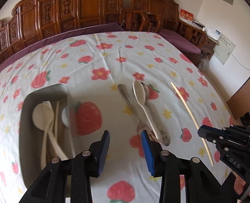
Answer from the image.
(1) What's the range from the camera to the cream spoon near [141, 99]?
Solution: 24.2 cm
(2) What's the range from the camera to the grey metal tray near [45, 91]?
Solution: 18.4 cm
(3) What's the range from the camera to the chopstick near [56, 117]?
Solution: 19.5 cm
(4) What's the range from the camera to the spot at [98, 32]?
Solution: 74.0 cm
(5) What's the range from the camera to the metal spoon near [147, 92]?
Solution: 25.5 cm
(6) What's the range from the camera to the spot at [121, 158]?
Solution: 17.3 cm
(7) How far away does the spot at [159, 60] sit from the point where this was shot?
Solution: 36.7 cm
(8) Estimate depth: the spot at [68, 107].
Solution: 16.0 cm
